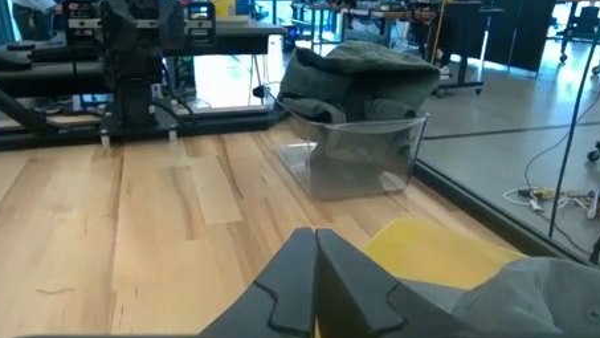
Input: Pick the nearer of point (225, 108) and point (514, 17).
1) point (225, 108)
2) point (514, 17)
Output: 1)
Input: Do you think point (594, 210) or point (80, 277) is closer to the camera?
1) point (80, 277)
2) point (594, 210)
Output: 1)
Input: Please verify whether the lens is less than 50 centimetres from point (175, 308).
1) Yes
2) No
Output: 1)
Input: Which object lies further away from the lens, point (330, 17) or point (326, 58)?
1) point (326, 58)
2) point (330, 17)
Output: 2)
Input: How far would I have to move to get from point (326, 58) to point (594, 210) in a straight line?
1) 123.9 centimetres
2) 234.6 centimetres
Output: 2)
